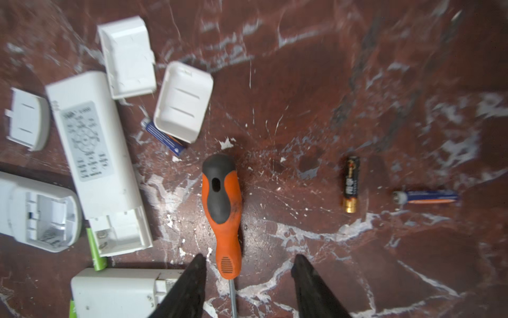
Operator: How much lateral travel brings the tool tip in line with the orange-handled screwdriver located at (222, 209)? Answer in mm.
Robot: left 17 mm
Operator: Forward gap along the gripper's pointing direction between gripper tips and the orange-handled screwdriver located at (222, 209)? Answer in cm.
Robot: approx. 4.3 cm
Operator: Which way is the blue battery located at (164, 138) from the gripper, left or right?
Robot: left
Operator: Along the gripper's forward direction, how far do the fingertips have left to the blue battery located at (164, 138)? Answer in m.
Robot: approx. 0.087 m
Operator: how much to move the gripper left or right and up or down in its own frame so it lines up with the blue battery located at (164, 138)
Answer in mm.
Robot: left 70 mm and up 33 mm
